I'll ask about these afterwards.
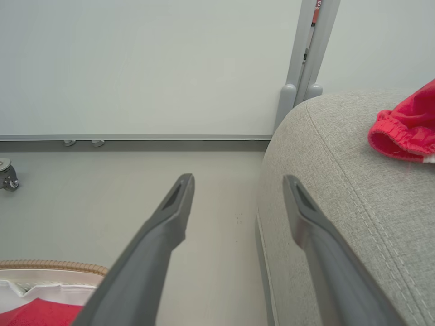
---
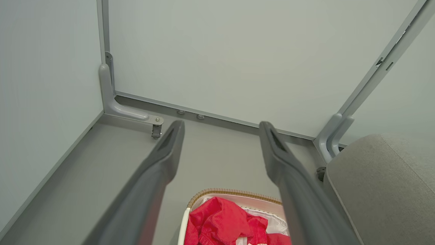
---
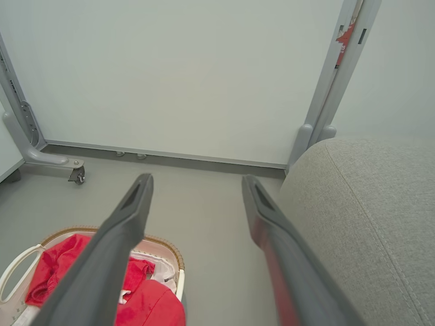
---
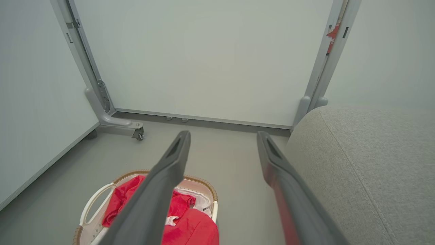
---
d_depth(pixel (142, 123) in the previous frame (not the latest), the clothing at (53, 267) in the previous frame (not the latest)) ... 0.344m
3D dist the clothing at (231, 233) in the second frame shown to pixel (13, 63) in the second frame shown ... 0.497m
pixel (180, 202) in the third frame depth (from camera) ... 0.712m
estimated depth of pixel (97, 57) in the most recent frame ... 0.747m
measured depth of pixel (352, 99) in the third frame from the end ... 0.762m
